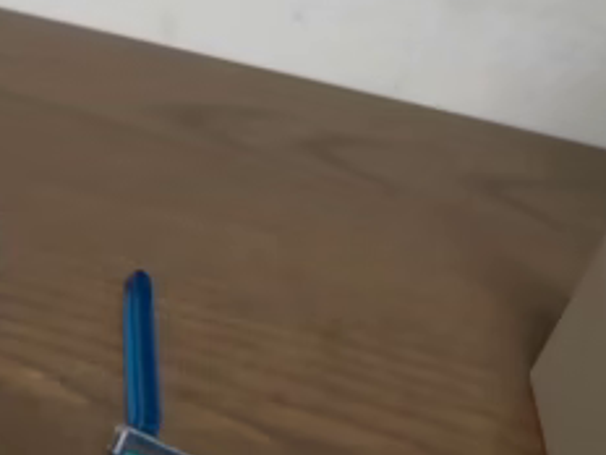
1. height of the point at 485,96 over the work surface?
The point at 485,96 is 1.8cm above the work surface.
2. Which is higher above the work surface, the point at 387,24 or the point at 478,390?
Of the point at 387,24 and the point at 478,390, the point at 387,24 is higher.
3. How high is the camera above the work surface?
The lens's height over the work surface is 24.6cm.
